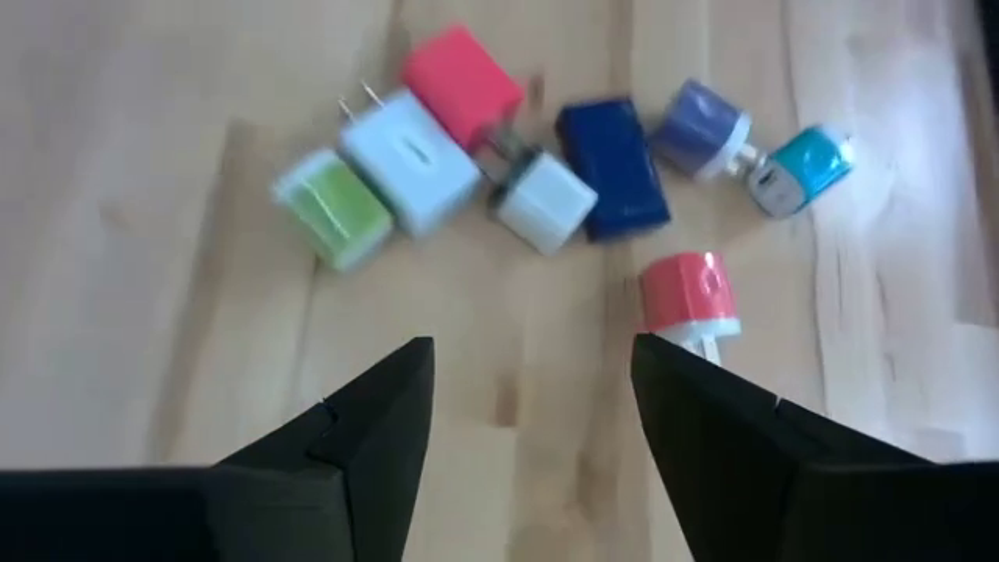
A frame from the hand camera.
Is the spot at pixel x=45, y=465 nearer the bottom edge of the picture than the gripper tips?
Yes.
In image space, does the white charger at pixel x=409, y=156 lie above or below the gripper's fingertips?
The white charger at pixel x=409, y=156 appears above the gripper's fingertips in the photo.
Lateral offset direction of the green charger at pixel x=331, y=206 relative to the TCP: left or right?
Left, I think.
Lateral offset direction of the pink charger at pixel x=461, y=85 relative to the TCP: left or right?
Left, I think.
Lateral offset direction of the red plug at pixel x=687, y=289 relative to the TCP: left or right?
Right, I think.
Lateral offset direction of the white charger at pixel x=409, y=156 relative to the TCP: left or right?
Left, I think.
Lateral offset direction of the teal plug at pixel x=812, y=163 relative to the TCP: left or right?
Right, I think.
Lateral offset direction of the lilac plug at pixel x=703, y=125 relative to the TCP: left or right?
Right, I think.
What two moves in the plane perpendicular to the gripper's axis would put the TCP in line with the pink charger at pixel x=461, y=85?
Aligning the claw with the pink charger at pixel x=461, y=85 in the end effector's frame takes 0.025 m left and 0.056 m up.
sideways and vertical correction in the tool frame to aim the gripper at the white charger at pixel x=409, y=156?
The gripper should go 0.044 m left and 0.030 m up.
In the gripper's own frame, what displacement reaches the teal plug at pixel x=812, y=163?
In the end effector's frame, the offset from the fingertips to the teal plug at pixel x=812, y=163 is 0.130 m right, 0.024 m up and 0.133 m forward.
